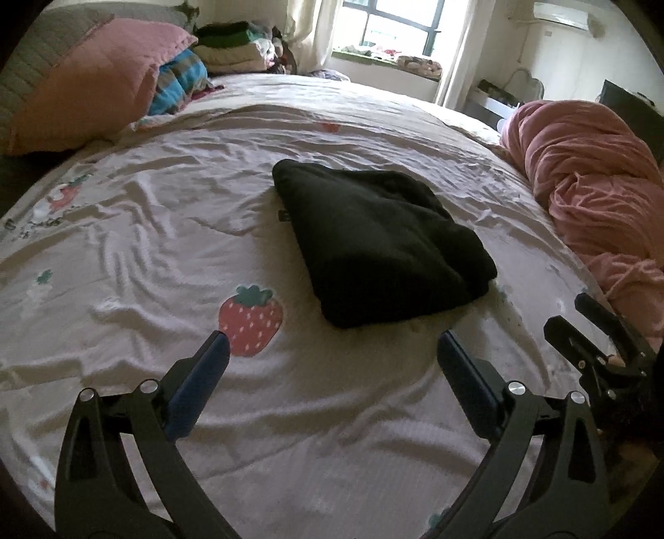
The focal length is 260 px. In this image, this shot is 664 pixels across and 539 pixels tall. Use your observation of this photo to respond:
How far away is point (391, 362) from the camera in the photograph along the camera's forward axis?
0.646 feet

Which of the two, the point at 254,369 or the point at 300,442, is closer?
the point at 300,442

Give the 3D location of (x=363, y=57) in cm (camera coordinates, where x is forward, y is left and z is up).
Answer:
(201.2, -33.6, 217.1)

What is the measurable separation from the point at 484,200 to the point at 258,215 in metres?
0.41

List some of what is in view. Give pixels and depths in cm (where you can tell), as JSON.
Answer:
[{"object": "blue striped cloth", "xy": [182, 78], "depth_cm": 51.1}, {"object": "pink pillow", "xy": [87, 87]}, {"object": "bunched pink blanket", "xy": [593, 182]}, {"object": "dark folded garment", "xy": [377, 244], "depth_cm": 20.8}, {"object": "strawberry-print bedsheet", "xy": [166, 232], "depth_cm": 26.4}]

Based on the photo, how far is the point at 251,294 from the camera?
225mm

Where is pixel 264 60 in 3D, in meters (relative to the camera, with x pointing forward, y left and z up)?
(1.235, 0.432, 1.328)

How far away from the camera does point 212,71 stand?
3.885ft

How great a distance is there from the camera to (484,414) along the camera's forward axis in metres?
0.06

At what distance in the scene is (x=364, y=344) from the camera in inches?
8.10

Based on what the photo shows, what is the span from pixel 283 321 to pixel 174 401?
150 mm

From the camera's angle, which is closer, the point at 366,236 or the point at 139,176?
the point at 366,236

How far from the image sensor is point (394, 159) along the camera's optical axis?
1.608ft

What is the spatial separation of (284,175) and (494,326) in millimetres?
311

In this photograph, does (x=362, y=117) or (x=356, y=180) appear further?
(x=362, y=117)

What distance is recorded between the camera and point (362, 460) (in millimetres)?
135

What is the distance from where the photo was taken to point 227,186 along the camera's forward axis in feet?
1.10

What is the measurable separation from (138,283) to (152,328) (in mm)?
64
